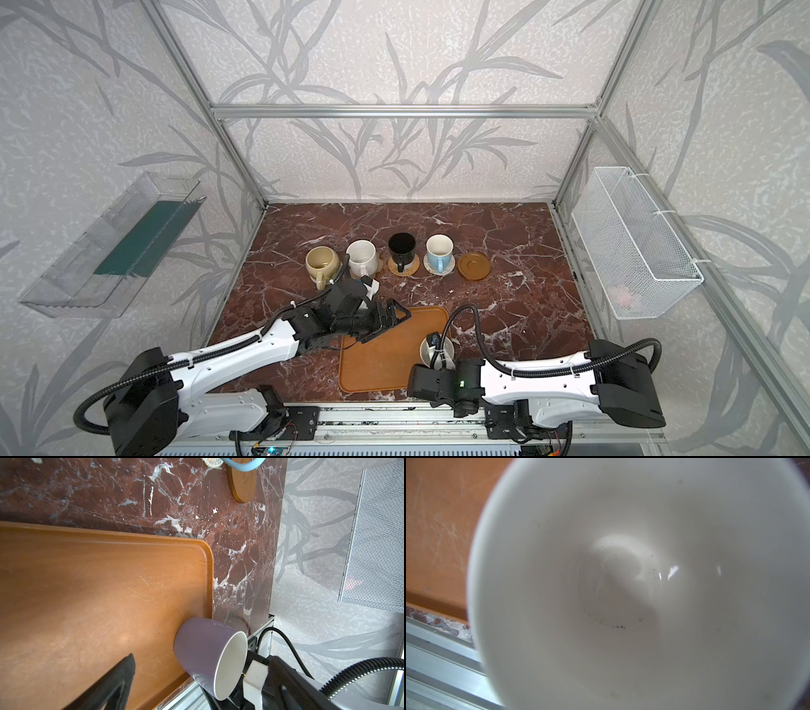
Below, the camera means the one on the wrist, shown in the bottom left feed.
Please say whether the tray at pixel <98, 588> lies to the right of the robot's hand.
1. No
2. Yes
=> 1
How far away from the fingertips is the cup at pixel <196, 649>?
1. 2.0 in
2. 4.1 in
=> 2
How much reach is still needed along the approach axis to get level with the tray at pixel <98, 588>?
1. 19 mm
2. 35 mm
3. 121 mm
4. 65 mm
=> 4
